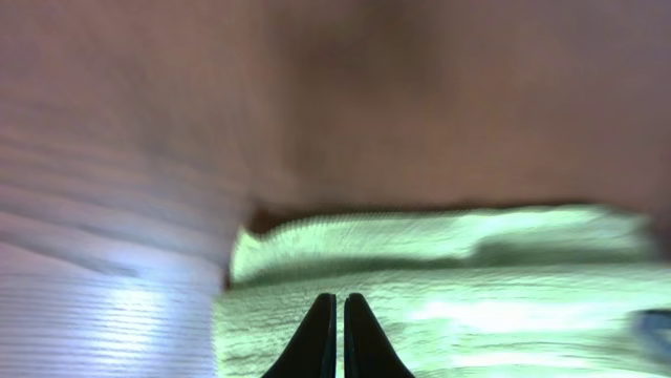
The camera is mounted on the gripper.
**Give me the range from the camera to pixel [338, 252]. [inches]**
8.4

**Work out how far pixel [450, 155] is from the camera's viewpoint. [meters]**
0.236

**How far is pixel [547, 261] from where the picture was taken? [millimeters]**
252

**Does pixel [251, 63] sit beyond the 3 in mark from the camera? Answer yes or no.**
yes

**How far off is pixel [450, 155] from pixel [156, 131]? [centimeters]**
18.6

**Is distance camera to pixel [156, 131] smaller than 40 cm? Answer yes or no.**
yes

